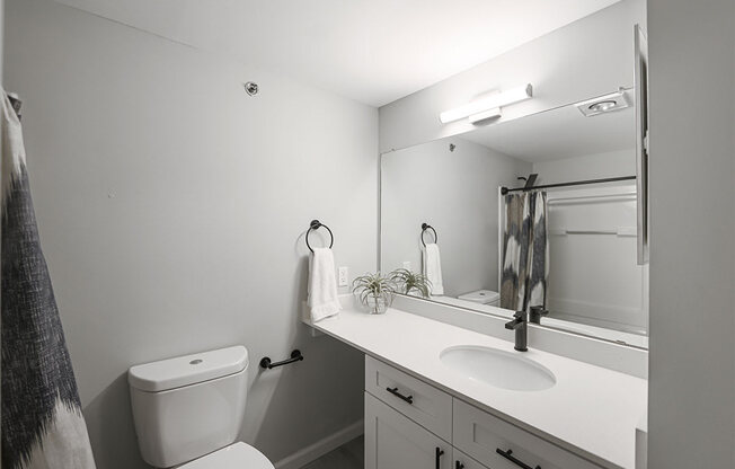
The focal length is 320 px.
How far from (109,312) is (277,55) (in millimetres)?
1431

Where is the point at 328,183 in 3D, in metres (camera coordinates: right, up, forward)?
(-0.25, 0.33, 2.03)

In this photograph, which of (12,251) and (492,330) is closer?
(12,251)

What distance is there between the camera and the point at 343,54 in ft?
5.33

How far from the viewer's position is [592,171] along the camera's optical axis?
1333 mm

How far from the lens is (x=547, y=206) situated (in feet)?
4.86

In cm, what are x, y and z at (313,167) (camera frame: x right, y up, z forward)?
(-33, 41, 196)

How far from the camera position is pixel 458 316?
69.0 inches

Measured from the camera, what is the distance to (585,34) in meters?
1.32

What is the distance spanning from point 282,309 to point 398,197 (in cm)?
103

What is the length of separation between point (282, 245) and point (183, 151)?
26.8 inches

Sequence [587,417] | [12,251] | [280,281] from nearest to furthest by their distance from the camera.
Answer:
1. [12,251]
2. [587,417]
3. [280,281]

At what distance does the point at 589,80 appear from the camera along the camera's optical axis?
1313mm

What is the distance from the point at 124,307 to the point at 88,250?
0.27 m

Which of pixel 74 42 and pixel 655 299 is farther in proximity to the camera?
pixel 74 42

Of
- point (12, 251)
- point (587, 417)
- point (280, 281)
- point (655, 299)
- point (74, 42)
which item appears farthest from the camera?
point (280, 281)

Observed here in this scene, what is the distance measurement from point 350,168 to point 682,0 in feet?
5.57

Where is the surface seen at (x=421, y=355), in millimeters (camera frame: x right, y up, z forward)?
(226, -512, 1346)

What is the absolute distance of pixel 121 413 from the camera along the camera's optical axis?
137 centimetres

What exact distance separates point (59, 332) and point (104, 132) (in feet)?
2.91

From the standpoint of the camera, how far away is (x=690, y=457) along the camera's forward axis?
0.58 meters

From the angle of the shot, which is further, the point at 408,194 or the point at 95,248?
the point at 408,194

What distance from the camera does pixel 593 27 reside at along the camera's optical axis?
129cm
